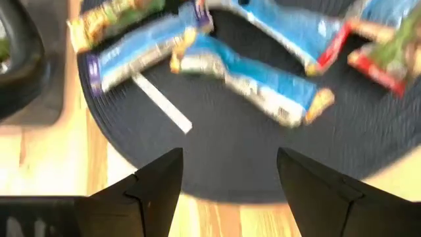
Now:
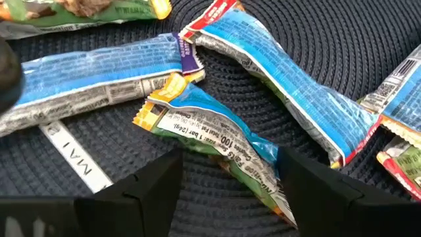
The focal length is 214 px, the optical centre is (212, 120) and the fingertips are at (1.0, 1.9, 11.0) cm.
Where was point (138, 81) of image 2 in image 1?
[172, 39]
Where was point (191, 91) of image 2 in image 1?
[199, 40]
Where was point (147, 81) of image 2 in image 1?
[177, 38]
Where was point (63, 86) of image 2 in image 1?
[135, 52]
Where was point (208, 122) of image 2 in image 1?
[207, 58]
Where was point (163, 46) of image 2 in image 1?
[186, 14]
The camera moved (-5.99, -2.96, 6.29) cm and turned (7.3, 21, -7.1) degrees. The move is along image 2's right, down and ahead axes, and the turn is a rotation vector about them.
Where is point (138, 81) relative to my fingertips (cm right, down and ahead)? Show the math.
In image 1: (172, 39)
Lens distortion: small
Corrected for the turn = (172, 39) rotated by (-7.3, -21, 7.1) degrees = (95, 50)
Parallax in x = 95 − 138 = -43 px
Pixels from centre = 95 − 212 = -117 px
Depth = (focal length × move right − pixels from centre × move ahead) / parallax = (214 × (-5.99) − (-117) × 6.29) / (-43) = (-1281.86 − (-735.93)) / (-43) = -545.93 / (-43) = 12.7 cm
Right of the camera = (x − centre x) × depth / focal length = (138 − 212) × 12.7 / 214 = -4.4 cm
Down from the camera = (y − centre y) × depth / focal length = (81 − 120) × 12.7 / 214 = -2.3 cm
From the fingertips = (right, down, depth) − fingertips = (-4.4, -2.3, 12.7) − (1.0, 1.9, 11.0) = (-5.4, -4.2, 1.7) cm
Would the fingertips close on that exact spot? no
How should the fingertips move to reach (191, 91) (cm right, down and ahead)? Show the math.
In image 1: (199, 40)
Lens distortion: small
Corrected for the turn = (199, 40) rotated by (-7.3, -21, 7.1) degrees = (126, 59)
Parallax in x = 126 − 191 = -65 px
Pixels from centre = 126 − 212 = -86 px
Depth = (focal length × move right − pixels from centre × move ahead) / parallax = (214 × (-5.99) − (-86) × 6.29) / (-65) = (-1281.86 − (-540.94)) / (-65) = -740.92 / (-65) = 11.4 cm
Right of the camera = (x − centre x) × depth / focal length = (191 − 212) × 11.4 / 214 = -1.1 cm
Down from the camera = (y − centre y) × depth / focal length = (91 − 120) × 11.4 / 214 = -1.5 cm
From the fingertips = (right, down, depth) − fingertips = (-1.1, -1.5, 11.4) − (1.0, 1.9, 11.0) = (-2.1, -3.4, 0.4) cm
Would the fingertips close on that exact spot? no
